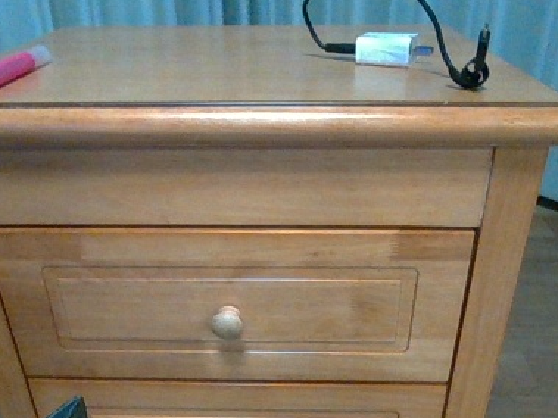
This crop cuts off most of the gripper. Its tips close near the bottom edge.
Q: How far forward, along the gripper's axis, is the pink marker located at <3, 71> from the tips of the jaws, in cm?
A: Roughly 38.6 cm
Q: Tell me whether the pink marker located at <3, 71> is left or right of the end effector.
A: Left
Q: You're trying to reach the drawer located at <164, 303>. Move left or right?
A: Left
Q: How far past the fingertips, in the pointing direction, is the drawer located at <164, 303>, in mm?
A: Roughly 322 mm
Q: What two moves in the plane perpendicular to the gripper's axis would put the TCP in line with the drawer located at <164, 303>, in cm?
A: Left 9.5 cm, down 18.2 cm
